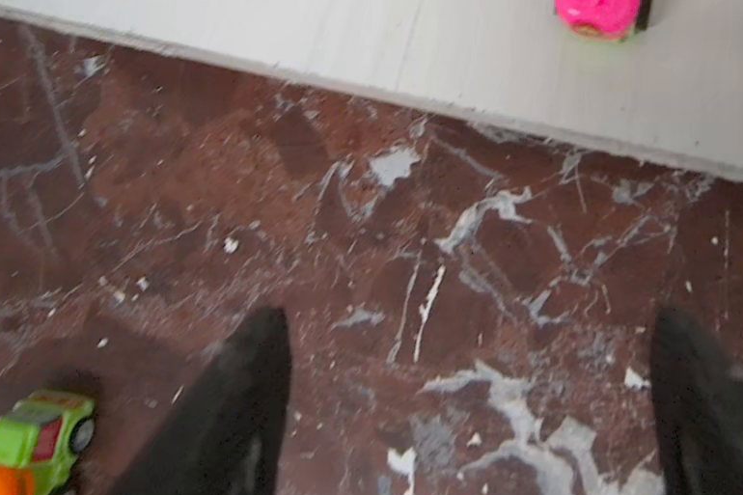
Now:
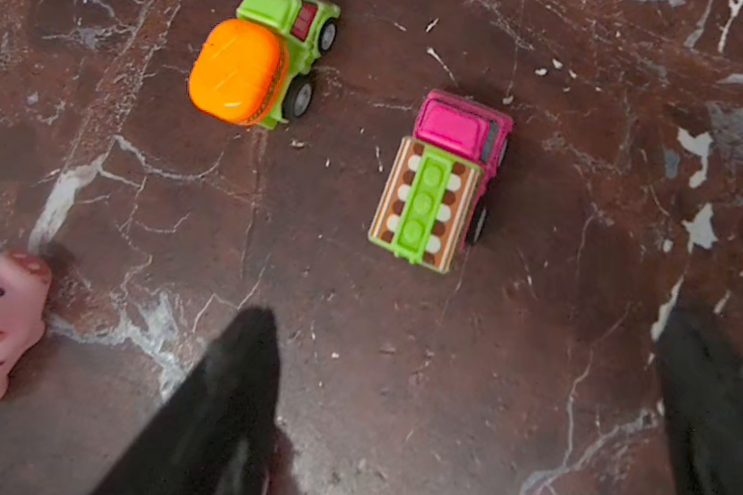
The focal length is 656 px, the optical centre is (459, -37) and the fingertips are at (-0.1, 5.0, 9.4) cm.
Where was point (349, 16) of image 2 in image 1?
[105, 405]
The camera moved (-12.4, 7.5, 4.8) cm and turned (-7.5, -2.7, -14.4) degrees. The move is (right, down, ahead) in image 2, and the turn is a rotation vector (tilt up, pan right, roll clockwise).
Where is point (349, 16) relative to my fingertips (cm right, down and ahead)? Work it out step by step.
Same point in image 1: (105, 405)
Lens distortion: small
With the camera's turn undone = (105, 405) rotated by (7.5, 2.7, 14.4) degrees = (86, 195)
Shift in x = 86 - 349 = -263 px
Pixels from centre = 86 - 459 = -373 px
Depth = (focal length × move right - pixels from centre × move ahead) / shift = (656 × (-12.4) - (-373) × 4.8) / (-263) = (-8134.4 - (-1790.4)) / (-263) = -6344 / (-263) = 24.1 cm
Right of the camera ≈ -4.0 cm
Down from the camera ≈ 1.8 cm
Offset = (right, down, depth) - fingertips = (-4.0, 1.8, 24.1) - (-0.1, 5.0, 9.4) = (-3.9, -3.2, 14.7) cm
Between the fingers? no
